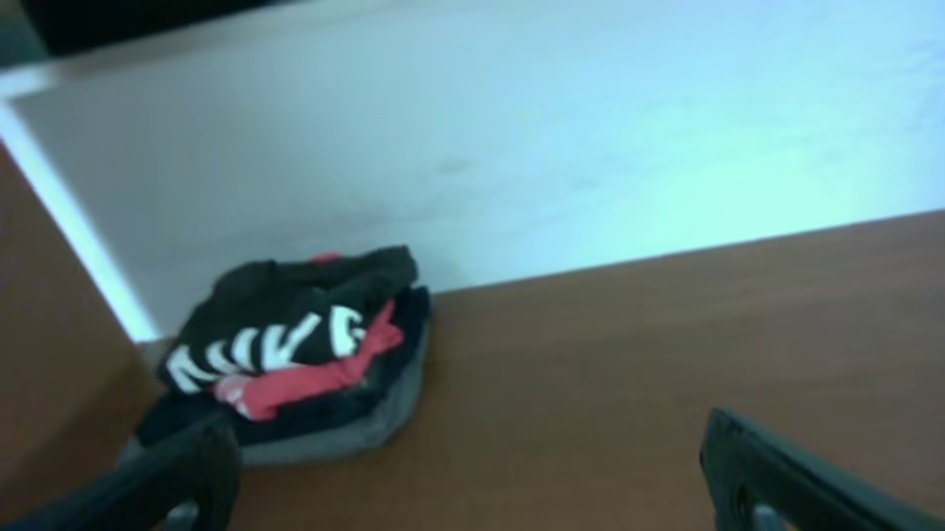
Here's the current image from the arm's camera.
- Could you estimate how far the dark cloth near <287, 314> is from the fingertips of the gripper? Tell me briefly.
- roughly 0.409 m
